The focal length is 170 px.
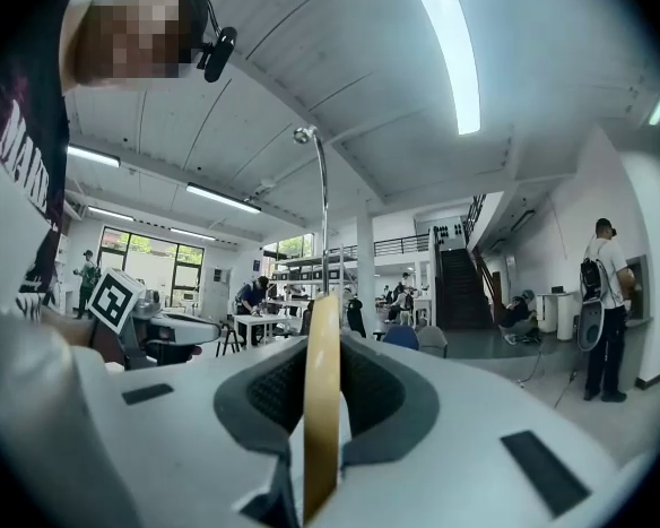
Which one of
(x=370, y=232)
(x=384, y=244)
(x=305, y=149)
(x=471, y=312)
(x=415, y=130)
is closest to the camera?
(x=415, y=130)

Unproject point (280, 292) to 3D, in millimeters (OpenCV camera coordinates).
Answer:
(-1329, 772, 4497)

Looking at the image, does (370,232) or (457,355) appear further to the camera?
(370,232)

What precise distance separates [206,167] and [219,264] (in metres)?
4.188

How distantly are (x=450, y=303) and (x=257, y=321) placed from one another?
475.2 centimetres

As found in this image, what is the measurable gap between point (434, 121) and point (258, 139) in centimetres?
184.7

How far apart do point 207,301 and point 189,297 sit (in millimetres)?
701

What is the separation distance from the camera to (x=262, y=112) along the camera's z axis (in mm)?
1185

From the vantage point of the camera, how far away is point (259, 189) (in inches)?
92.35

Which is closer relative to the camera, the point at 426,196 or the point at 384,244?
the point at 426,196

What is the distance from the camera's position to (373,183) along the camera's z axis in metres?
2.275

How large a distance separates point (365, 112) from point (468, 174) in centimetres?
178.8

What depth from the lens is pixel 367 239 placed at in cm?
281.3

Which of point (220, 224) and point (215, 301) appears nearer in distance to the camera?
point (220, 224)

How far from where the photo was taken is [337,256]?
2.639m

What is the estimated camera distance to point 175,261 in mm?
4415

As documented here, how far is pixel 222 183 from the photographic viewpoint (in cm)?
226.8

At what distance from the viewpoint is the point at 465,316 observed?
3575 mm

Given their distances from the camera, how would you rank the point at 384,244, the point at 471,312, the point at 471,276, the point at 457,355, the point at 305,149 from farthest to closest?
the point at 384,244 > the point at 471,276 > the point at 471,312 > the point at 457,355 > the point at 305,149

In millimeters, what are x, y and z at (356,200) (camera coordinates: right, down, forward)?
(475, -1127, 2889)

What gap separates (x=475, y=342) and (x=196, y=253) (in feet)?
25.342

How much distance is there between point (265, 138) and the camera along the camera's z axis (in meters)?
1.512

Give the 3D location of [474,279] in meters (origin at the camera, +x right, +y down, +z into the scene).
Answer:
(4.334, 0.530, 4.240)
